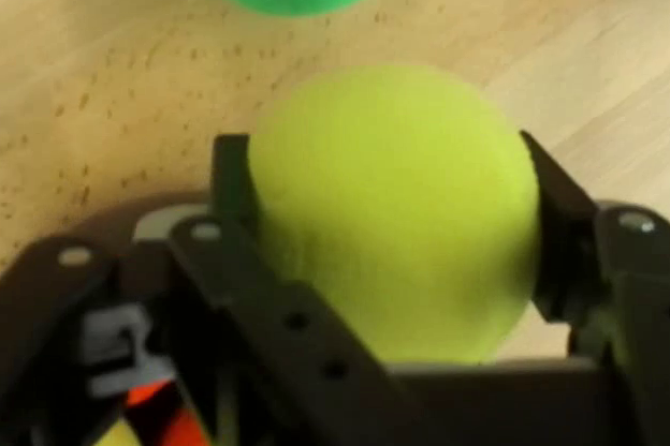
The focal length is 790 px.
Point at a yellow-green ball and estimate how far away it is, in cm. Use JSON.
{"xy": [388, 155], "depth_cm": 13.8}
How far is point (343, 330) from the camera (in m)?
0.091
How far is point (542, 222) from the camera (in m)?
0.142
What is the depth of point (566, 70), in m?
0.288
